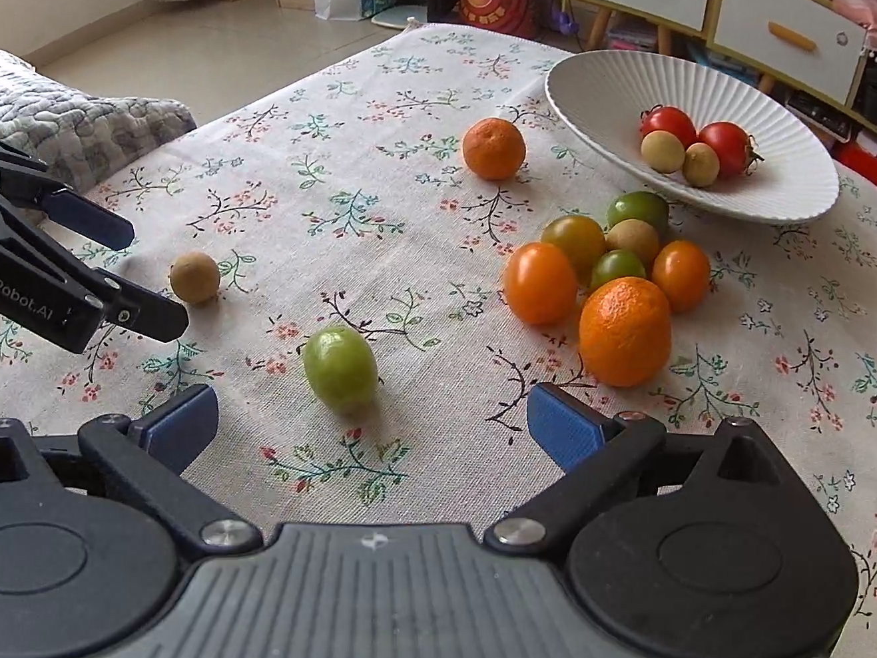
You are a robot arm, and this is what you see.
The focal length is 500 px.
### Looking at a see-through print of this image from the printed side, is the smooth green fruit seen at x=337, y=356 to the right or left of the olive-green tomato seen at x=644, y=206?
left

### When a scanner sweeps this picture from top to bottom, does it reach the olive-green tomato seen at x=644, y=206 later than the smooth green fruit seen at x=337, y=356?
no

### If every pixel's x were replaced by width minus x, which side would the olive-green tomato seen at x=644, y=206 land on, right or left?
left

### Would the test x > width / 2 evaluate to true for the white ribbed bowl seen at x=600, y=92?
yes

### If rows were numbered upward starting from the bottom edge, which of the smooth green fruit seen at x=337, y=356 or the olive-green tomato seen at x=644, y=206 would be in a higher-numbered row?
the olive-green tomato

